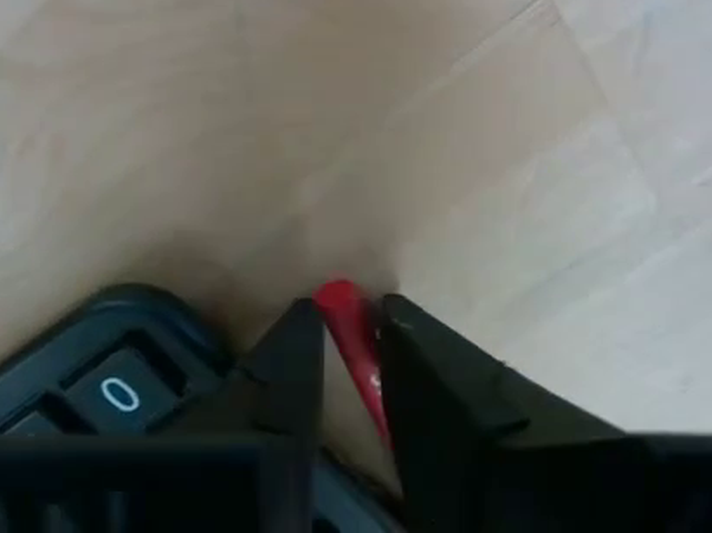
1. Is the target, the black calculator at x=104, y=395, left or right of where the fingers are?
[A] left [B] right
A
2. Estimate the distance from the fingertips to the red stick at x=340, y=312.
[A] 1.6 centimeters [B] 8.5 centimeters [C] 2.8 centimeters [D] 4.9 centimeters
A
